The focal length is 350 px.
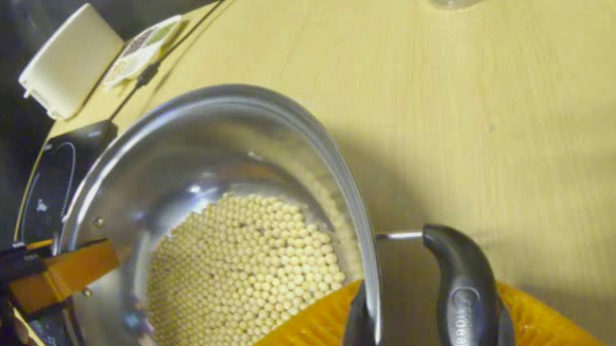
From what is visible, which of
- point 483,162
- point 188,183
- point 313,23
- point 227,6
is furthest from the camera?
point 227,6

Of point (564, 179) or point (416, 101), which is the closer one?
point (564, 179)

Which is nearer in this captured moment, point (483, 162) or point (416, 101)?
point (483, 162)

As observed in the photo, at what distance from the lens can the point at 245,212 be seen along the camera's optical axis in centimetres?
25.0

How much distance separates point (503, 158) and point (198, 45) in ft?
1.518

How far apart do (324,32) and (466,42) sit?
15.9 cm

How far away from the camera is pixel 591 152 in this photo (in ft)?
0.526

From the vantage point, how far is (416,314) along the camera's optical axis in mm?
173

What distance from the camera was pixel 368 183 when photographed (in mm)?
229

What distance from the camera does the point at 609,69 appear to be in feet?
0.569

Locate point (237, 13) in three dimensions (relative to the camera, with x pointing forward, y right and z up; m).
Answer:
(0.475, -0.129, 0.270)

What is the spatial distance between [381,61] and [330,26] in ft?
0.344

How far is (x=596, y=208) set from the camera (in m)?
0.145

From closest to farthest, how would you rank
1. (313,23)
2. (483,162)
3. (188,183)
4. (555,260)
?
(555,260)
(483,162)
(188,183)
(313,23)

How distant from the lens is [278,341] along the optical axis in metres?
0.100

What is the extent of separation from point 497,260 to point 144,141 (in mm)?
258

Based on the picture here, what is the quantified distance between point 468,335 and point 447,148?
0.154 metres

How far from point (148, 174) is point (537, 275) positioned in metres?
0.286

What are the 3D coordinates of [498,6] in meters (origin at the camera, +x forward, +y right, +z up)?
(0.255, 0.172, 0.185)

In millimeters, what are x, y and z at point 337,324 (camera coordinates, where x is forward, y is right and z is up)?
(109, 6, -59)

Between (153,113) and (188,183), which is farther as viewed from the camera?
(188,183)

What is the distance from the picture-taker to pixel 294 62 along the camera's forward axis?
337 millimetres

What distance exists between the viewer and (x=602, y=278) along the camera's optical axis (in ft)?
0.417
